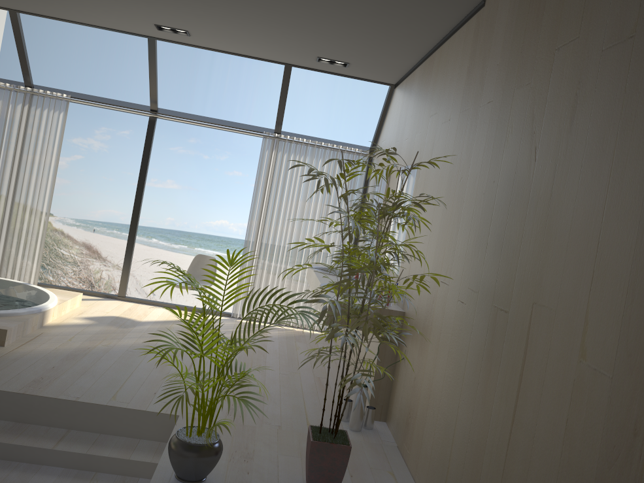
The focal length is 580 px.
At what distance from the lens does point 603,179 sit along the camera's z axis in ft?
6.02

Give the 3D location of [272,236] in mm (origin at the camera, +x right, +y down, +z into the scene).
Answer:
(-544, -53, 6430)

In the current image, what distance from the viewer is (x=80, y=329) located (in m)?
5.02

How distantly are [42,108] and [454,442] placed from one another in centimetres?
547

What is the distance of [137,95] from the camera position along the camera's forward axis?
1572 centimetres

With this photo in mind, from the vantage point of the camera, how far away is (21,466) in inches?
126

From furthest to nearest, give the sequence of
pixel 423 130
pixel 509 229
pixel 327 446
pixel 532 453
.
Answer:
pixel 423 130 → pixel 327 446 → pixel 509 229 → pixel 532 453

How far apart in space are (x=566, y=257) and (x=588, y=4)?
3.12 feet

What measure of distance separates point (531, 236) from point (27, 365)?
11.0ft

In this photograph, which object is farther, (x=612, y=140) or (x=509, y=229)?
(x=509, y=229)

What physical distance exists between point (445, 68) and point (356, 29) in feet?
2.53

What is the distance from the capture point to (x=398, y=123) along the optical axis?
5375mm

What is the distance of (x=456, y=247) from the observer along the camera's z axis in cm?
315

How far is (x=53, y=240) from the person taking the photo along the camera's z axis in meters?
15.3

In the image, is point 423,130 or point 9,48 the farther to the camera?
point 9,48

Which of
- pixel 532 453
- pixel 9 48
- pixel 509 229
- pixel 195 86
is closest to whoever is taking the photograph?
pixel 532 453

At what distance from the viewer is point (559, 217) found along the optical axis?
2.08 meters

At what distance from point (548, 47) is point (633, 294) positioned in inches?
48.6

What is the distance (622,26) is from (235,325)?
5005 mm

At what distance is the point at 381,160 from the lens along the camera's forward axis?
5956mm

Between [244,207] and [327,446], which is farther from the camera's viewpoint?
[244,207]

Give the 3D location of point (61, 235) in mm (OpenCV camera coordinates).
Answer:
(-6874, -161, 15342)

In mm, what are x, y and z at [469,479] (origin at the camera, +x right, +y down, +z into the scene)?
(627, 1011, 2523)
